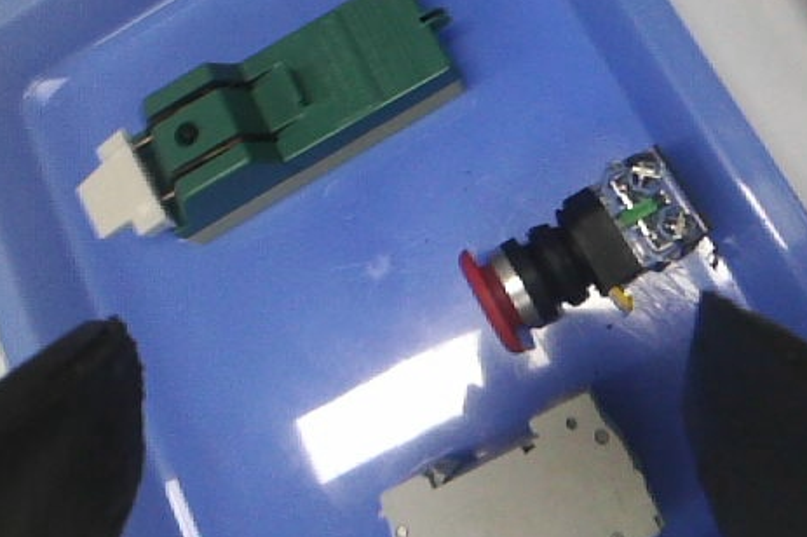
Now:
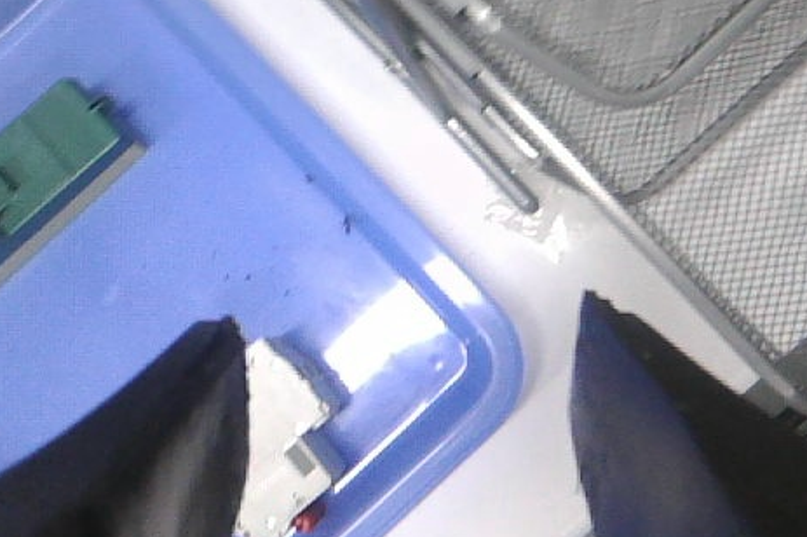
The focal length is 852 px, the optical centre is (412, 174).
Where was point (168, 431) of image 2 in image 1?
on the gripper
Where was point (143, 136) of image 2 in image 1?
[464, 72]
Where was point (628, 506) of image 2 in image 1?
on the gripper
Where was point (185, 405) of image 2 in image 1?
on the gripper
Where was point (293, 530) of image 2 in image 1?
out of view
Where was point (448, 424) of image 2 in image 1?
out of view
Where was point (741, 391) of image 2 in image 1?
out of view
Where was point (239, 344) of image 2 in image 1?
on the gripper
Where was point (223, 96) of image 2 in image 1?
[584, 46]
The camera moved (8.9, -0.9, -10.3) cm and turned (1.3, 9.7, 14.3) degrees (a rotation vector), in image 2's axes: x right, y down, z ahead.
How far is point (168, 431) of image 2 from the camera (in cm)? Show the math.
Match in image 1: it moves with the camera, so can't triangulate
Estimated depth ≈ 8.7 cm
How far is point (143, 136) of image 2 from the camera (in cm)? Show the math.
Match in image 1: (464, 72)
Lens distortion: small
With the camera's turn undone = (464, 72) rotated by (-1.3, -9.7, -14.3) degrees = (296, 99)
Parallax in x = 296 - 143 = 153 px
Pixels from centre = 296 - 412 = -116 px
Depth = (focal length × move right - pixels from centre × move ahead) / parallax = (852 × 8.9 - (-116) × (-10.3)) / 153 = (7582.8 - 1194.8) / 153 = 6388 / 153 = 41.8 cm
